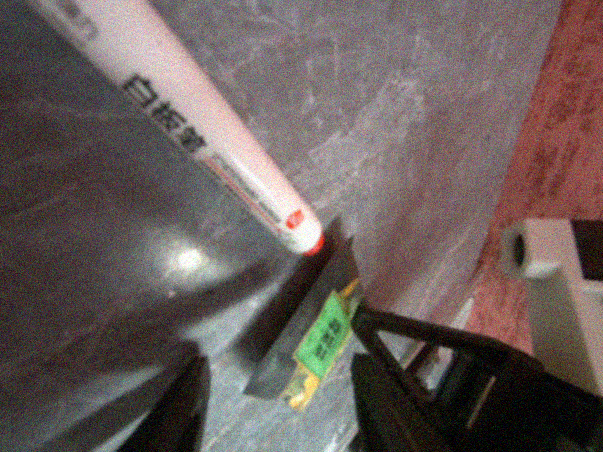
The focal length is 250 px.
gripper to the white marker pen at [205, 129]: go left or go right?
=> left
